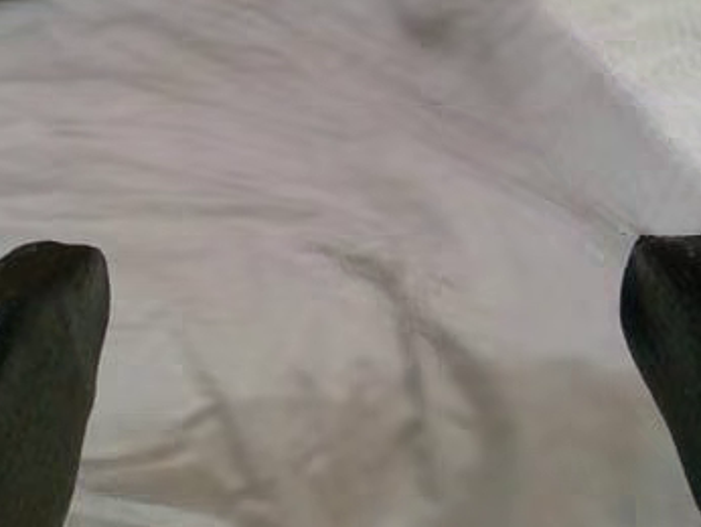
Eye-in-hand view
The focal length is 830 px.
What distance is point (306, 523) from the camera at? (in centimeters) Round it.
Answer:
55 cm
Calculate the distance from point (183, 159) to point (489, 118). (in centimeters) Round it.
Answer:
30 cm
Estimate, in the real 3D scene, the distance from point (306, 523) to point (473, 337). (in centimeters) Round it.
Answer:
16 cm
